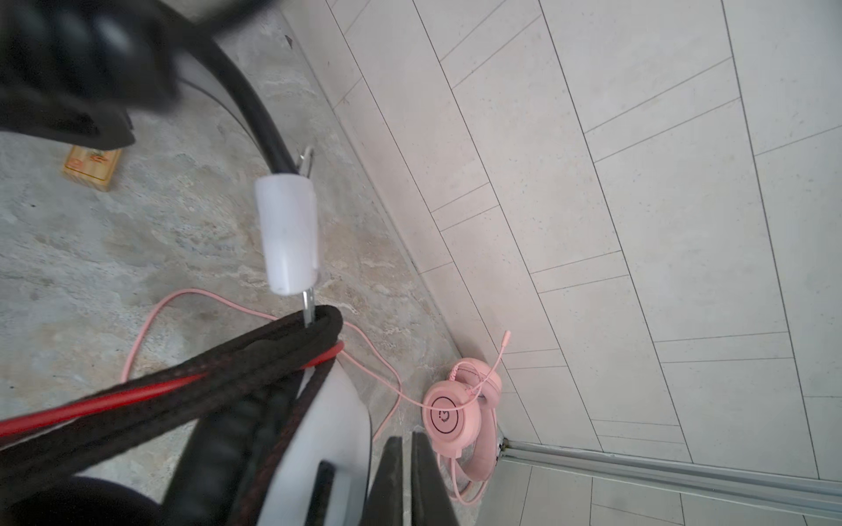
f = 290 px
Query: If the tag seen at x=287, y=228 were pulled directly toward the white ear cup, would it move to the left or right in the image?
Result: right
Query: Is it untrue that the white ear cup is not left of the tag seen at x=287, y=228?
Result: no
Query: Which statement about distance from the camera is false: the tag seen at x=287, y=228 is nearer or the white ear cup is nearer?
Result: the white ear cup is nearer
